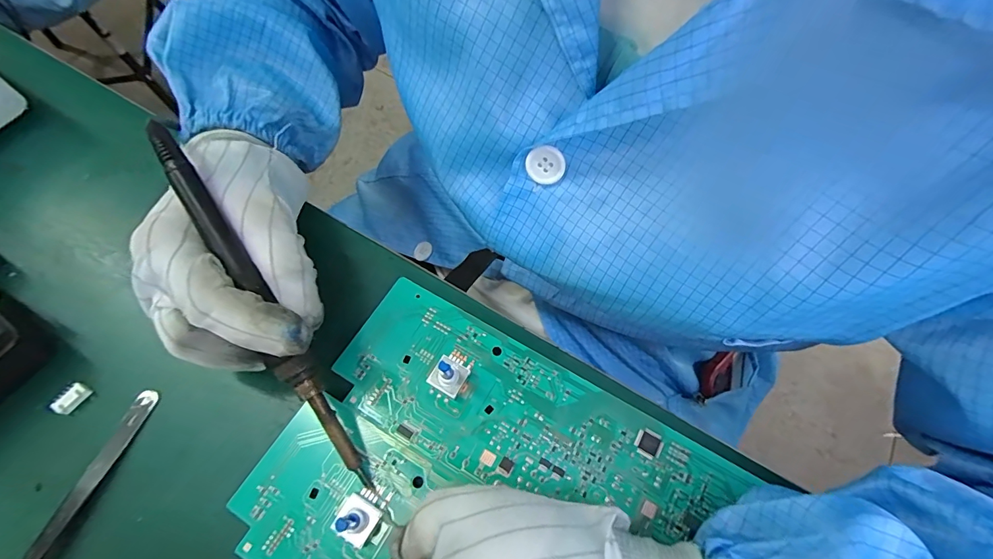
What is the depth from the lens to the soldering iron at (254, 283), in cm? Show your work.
Edges: (160, 122), (363, 483)
Real size across the view: about 20.2 cm
Apparent size = sqrt((363 - 160)^2 + (483 - 122)^2) = 414 px
Focal length: about 420 px
Distance = focal length * real size / apparent size = 420 * 20.2 / 414 = 20.5 cm
